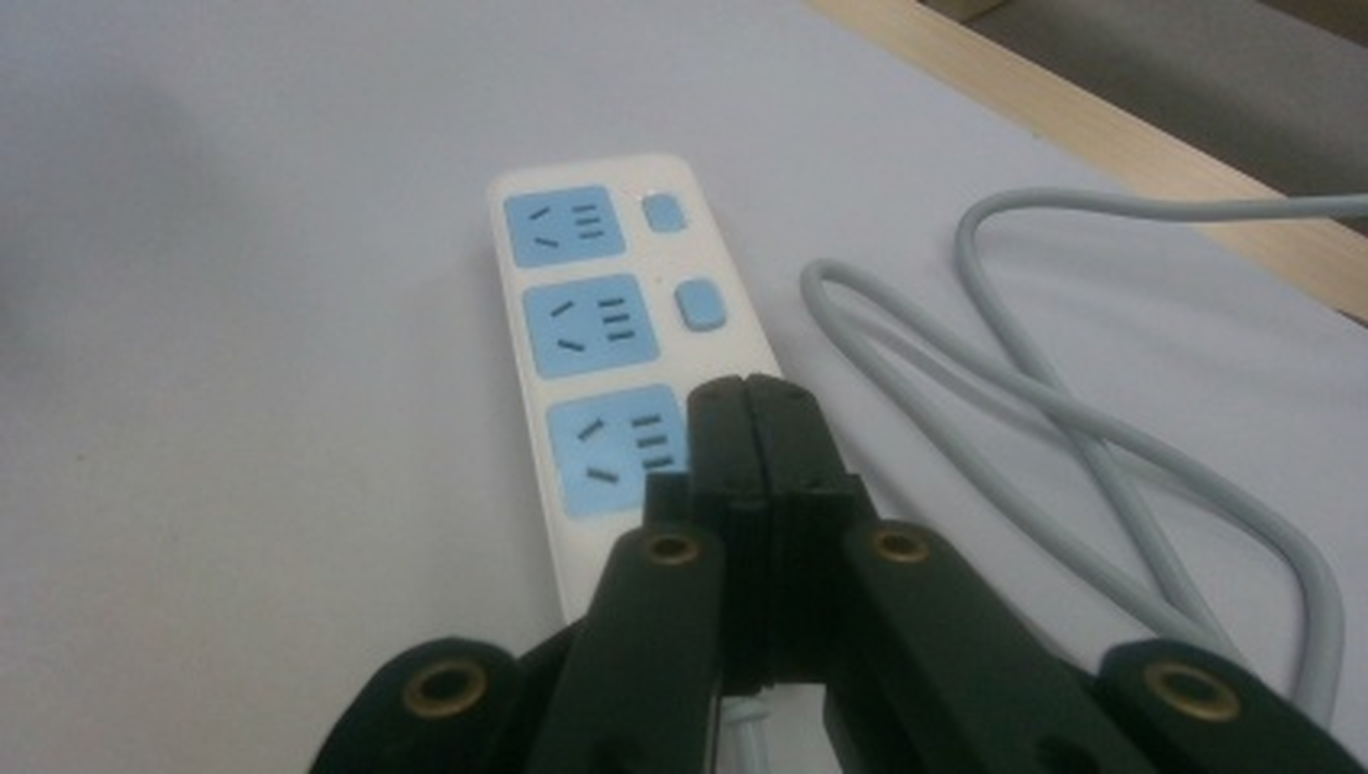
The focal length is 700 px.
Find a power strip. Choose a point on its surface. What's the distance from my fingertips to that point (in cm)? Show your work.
Where the fingertips would meet: at (738, 427), depth ≈ 11.2 cm
Power strip: at (633, 324), depth ≈ 20.2 cm
Forward = object depth - fingertip depth = 20.2 - 11.2 = 9.0 cm
Right of the fingertips ≈ -2.3 cm
Down from the fingertips ≈ -2.4 cm
Straight-line distance = sqrt(forward^2 + right^2 + down^2) = sqrt(9.0^2 + (-2.3)^2 + (-2.4)^2) = 9.6 cm
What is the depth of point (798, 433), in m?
0.10
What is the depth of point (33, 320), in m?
0.22
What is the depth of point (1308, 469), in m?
0.23
